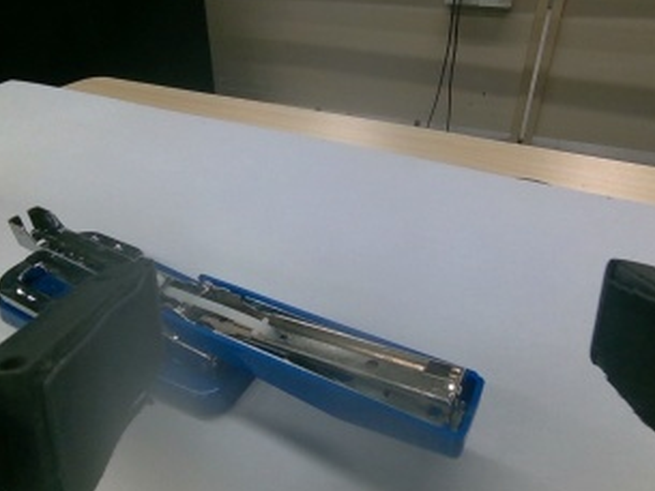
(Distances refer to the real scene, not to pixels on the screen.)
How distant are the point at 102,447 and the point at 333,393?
0.084 metres

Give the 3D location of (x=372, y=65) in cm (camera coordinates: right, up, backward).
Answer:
(13.6, 54.0, -139.3)

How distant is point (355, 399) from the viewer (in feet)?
0.459

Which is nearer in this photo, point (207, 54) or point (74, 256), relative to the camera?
point (74, 256)

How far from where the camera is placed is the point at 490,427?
16.2 centimetres

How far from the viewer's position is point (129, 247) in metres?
0.228

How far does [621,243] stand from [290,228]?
0.581 ft

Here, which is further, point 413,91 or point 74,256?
point 413,91

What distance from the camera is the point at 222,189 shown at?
305 millimetres

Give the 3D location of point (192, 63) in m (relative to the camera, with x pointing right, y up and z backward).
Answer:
(-0.352, 0.476, -1.219)

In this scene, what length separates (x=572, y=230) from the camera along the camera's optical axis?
9.95 inches

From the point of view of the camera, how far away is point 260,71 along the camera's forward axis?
1.555 m

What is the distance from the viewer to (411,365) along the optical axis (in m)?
0.138

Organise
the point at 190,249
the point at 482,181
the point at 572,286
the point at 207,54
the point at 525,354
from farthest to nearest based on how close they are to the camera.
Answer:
the point at 207,54
the point at 482,181
the point at 190,249
the point at 572,286
the point at 525,354

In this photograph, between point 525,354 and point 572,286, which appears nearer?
point 525,354

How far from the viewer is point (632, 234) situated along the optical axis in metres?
0.247

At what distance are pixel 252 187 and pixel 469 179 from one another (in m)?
0.141

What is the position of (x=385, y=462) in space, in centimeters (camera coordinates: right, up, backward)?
(1.9, -7.2, -15.4)

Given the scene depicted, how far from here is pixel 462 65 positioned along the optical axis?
1.308 metres

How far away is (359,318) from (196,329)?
0.074m

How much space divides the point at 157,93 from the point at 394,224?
382 millimetres

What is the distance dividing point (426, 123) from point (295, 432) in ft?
4.507

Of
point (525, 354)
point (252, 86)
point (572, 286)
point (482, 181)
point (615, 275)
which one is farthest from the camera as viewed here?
point (252, 86)
